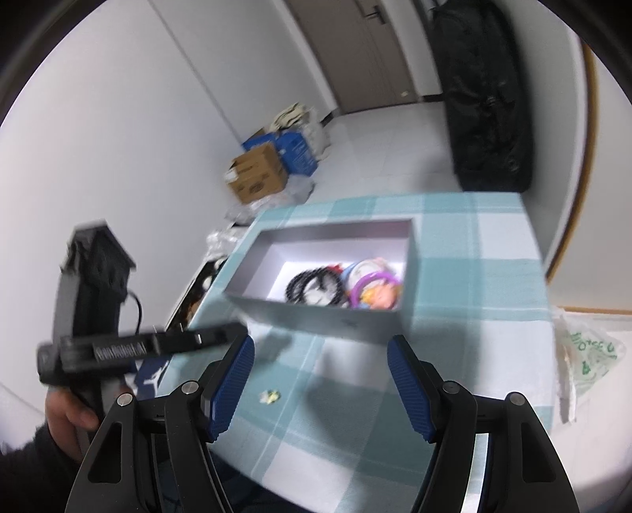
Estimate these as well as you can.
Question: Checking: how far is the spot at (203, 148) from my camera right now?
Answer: 103.6 cm, roughly.

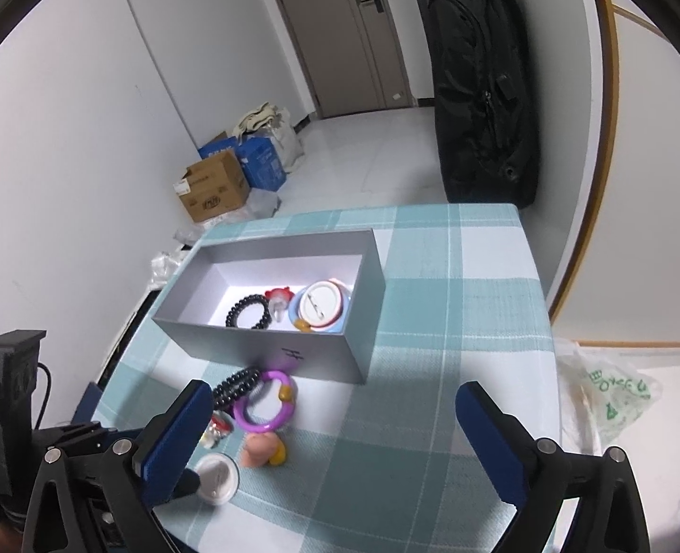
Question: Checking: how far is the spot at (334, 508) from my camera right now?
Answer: 13.5 cm, roughly.

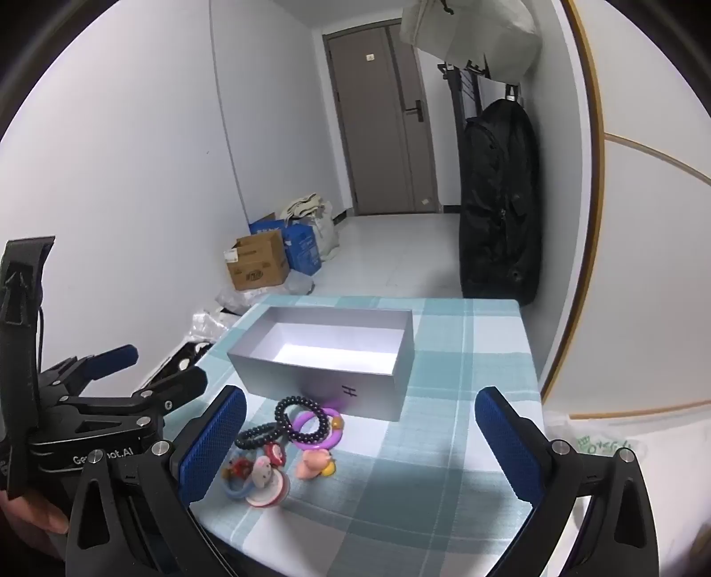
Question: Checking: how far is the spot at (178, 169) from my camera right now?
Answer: 89.5 cm, roughly.

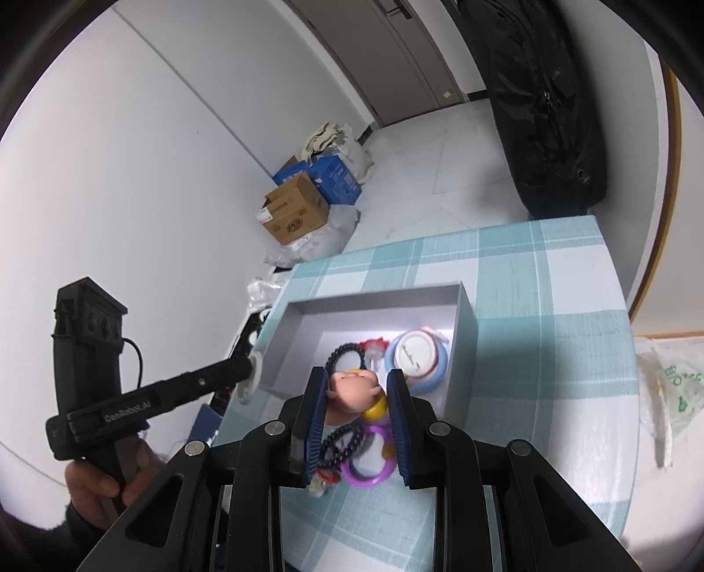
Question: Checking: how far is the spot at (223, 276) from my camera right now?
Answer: 107.7 cm, roughly.

